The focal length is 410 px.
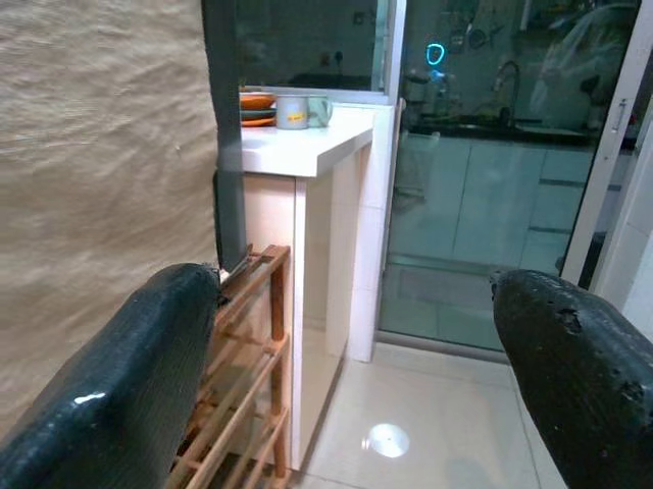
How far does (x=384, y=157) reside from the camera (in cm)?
108.0

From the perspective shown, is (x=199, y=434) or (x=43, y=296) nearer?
(x=43, y=296)

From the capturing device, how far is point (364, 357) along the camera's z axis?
4.277 feet

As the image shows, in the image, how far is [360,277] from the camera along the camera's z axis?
120.8cm

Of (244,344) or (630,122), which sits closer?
(244,344)

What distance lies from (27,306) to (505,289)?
0.969ft

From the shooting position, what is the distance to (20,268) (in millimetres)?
259

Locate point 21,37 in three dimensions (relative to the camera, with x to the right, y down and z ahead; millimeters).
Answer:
(-183, -119, 243)

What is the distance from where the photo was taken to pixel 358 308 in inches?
48.98

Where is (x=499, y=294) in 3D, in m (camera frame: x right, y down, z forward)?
(0.040, 0.013, 0.098)

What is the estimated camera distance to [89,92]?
29.1 cm

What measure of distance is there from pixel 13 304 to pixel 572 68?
1.183 metres

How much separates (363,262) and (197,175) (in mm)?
804

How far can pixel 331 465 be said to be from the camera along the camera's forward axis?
98.1 centimetres

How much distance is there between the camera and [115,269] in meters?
0.335

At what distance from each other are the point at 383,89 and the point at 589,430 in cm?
107.6

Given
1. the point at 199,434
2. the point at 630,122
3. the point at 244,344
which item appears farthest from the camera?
the point at 630,122

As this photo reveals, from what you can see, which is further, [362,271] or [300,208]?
[362,271]

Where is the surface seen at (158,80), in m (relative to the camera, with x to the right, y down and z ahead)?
(-0.150, -0.138, 0.357)

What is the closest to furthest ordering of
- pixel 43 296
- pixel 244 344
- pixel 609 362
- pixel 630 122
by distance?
pixel 609 362 → pixel 43 296 → pixel 244 344 → pixel 630 122

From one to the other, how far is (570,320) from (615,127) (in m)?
1.176

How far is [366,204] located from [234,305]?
65.8 centimetres

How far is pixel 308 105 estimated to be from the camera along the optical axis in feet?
3.216
